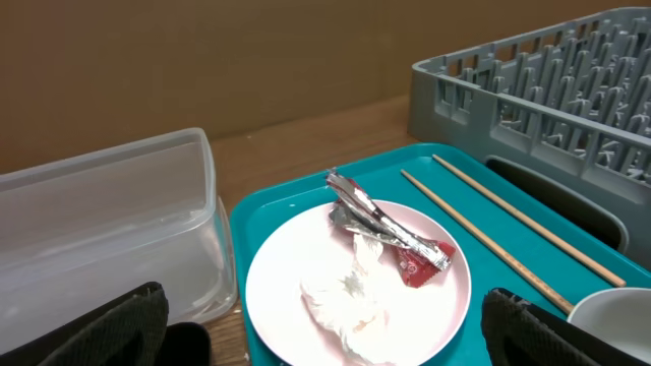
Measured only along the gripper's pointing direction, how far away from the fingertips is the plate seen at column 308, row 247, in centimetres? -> Roughly 19.5 centimetres.
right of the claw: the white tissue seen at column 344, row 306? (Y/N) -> Y.
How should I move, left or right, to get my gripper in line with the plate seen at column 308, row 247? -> Left.
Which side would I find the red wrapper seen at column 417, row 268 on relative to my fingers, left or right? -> Right.
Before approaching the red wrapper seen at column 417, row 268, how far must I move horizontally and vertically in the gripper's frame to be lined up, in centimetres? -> Right: 7.7 centimetres; down: 11.4 centimetres.
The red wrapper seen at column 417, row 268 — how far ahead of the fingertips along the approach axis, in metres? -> Roughly 0.147 metres.
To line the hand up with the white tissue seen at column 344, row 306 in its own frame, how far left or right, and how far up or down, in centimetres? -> Right: 1.5 centimetres; down: 13.6 centimetres.
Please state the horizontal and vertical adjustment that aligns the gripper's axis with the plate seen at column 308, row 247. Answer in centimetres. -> Left: 1.7 centimetres; down: 12.8 centimetres.
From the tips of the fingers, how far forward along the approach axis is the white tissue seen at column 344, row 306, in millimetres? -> Roughly 127 millimetres.
